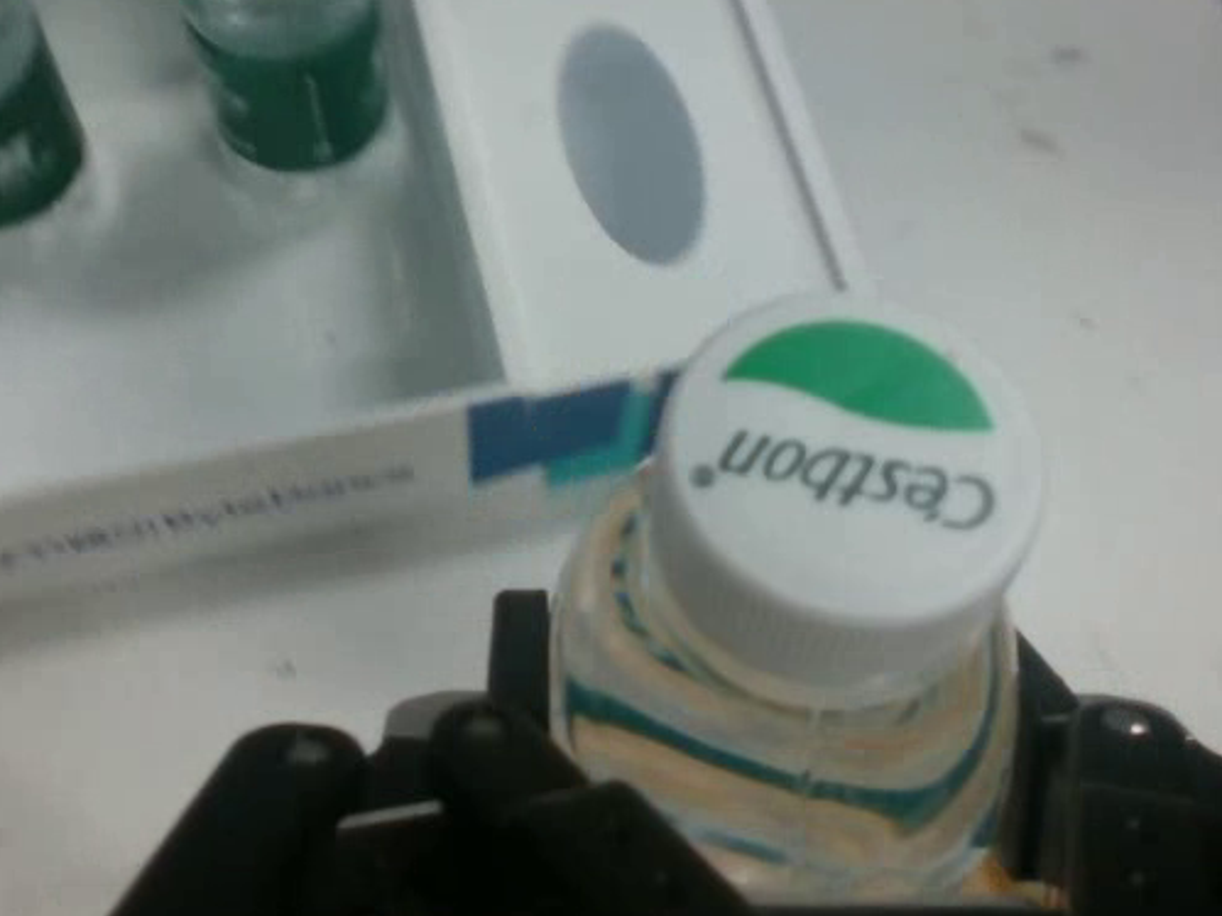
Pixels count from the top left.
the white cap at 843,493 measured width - 0.03 meters
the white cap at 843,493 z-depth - 0.13 meters
